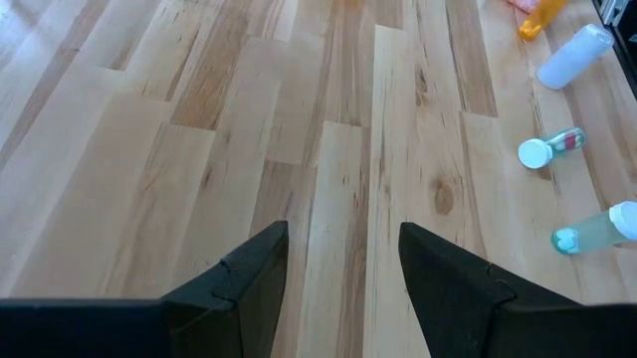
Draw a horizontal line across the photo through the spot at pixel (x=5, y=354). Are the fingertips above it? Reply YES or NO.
YES
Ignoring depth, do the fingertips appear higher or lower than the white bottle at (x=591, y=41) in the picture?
Lower
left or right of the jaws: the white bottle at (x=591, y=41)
Right
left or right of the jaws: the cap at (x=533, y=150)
Right
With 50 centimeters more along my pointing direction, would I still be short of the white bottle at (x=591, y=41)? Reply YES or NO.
NO
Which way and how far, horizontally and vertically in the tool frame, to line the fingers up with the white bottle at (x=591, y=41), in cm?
Right by 25.6 centimeters, up by 7.8 centimeters
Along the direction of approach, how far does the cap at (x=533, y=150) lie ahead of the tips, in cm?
19.1 centimeters
